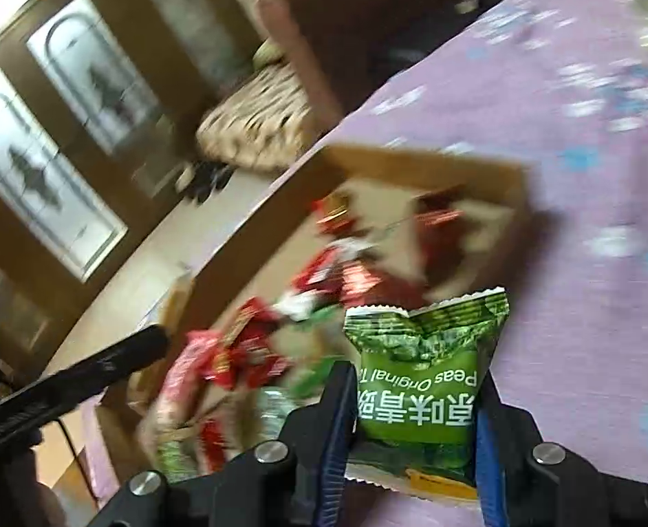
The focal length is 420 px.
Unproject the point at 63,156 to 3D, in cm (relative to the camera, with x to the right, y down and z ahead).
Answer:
(-181.9, -71.0, 244.1)

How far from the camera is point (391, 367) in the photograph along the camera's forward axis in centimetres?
10.6

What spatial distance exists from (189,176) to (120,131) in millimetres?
629

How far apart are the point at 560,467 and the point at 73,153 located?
3.112m

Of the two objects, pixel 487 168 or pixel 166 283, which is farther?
pixel 166 283

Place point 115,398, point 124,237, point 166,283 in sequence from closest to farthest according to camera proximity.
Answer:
1. point 115,398
2. point 166,283
3. point 124,237

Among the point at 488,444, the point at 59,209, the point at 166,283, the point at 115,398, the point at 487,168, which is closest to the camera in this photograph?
the point at 488,444

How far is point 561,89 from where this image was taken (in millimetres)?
300

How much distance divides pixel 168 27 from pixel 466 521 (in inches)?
129.54

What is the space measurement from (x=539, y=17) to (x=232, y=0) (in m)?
3.107

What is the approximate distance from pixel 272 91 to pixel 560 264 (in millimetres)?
2236

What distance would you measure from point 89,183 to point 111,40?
995 millimetres

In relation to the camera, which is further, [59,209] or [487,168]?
[59,209]

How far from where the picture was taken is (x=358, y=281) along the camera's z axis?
0.723 ft

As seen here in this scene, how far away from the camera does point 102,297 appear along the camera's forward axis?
2765mm

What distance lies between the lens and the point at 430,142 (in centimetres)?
34.2

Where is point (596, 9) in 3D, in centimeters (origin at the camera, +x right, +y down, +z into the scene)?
(32.1, -32.6, 37.8)

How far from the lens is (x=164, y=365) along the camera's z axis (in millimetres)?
319

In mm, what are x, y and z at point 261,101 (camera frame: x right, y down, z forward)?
(-366, -867, 2168)

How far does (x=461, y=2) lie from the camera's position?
1315 mm

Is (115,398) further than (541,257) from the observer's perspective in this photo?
Yes

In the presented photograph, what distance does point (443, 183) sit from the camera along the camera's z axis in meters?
0.279

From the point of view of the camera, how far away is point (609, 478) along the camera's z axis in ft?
0.198
